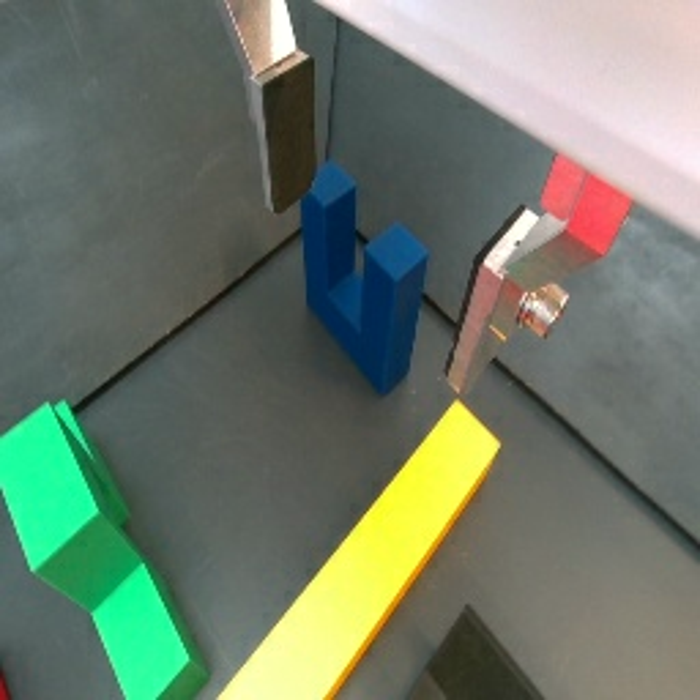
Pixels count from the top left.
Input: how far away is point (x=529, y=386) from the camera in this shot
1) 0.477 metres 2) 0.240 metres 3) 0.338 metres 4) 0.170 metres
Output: 3)
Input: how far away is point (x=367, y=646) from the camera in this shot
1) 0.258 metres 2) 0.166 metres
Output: 1)
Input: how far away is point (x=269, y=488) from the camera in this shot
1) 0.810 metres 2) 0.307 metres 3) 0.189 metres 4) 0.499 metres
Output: 2)
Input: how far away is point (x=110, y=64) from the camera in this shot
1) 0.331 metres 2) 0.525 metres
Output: 1)
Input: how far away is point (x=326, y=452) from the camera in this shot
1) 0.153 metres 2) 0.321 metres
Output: 2)
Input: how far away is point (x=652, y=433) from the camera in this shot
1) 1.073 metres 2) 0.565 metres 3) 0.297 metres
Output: 3)
